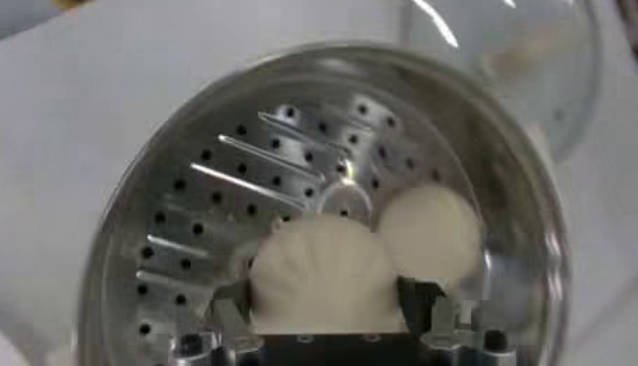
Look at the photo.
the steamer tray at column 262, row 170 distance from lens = 12 in
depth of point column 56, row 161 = 15 in
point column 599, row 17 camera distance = 24 in
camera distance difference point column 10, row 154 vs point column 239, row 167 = 3 in
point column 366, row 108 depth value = 13 in
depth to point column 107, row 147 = 16 in
